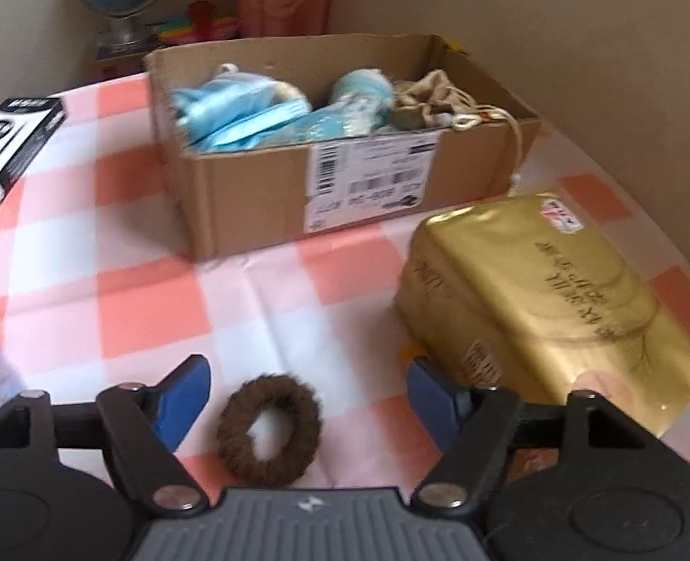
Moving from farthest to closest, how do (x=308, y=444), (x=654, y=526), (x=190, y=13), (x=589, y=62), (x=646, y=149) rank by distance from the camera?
1. (x=190, y=13)
2. (x=589, y=62)
3. (x=646, y=149)
4. (x=308, y=444)
5. (x=654, y=526)

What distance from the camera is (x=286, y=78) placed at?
0.301 meters

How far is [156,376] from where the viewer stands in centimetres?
18.7

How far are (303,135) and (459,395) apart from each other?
0.572ft

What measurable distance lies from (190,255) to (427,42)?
25.5cm

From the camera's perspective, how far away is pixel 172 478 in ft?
0.210

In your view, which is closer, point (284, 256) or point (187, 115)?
point (187, 115)

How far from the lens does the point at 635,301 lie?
0.559 feet

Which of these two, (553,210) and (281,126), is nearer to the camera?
(553,210)

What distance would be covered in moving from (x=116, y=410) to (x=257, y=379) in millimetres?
100

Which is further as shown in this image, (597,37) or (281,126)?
(597,37)

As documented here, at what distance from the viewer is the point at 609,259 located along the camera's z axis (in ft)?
0.613

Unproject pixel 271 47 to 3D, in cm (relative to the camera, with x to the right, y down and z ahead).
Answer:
(-4.9, -16.1, 28.1)

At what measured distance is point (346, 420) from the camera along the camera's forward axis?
0.187 metres

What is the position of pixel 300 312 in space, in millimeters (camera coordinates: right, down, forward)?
(-22, 16, 220)

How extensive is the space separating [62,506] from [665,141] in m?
0.422

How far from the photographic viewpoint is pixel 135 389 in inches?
3.85

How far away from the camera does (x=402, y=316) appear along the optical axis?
8.71 inches

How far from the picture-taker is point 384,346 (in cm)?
21.3

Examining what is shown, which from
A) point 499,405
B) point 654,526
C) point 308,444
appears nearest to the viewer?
point 654,526

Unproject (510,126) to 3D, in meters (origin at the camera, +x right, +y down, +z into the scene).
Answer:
(0.101, -0.091, 0.249)

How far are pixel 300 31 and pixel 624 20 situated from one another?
629 mm

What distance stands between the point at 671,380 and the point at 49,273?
0.306 meters
